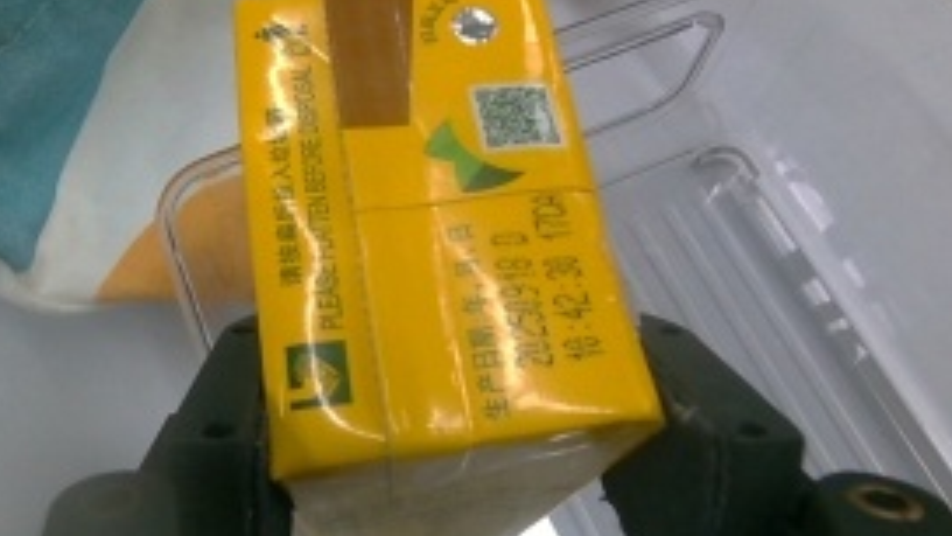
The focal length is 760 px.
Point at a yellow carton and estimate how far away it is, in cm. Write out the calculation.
Position in the image: (435, 232)
Edge pixels: (261, 285), (604, 236)
Size in pixels = √((604 − 261)² + (285 − 236)²) = 346 px
Actual size ≈ 3.8 cm
Depth = focal length × actual size ÷ size in pixels = 760 × 3.8 ÷ 346 = 8.3 cm
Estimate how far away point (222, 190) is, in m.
0.157
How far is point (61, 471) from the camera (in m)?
0.193
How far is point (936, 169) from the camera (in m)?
0.220
